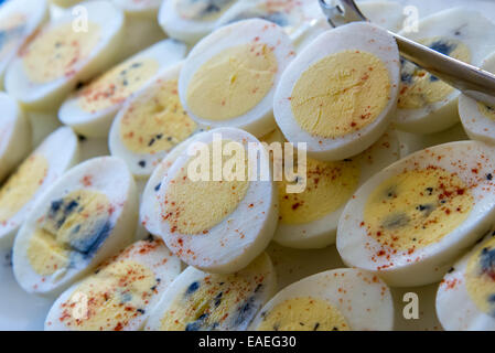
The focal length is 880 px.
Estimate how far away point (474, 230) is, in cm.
25.3
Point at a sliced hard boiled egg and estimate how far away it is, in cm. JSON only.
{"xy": [218, 202], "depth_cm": 28.5}
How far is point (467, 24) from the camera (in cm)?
29.6
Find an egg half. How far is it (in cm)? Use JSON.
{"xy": [76, 226], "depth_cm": 32.7}
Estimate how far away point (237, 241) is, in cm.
27.8
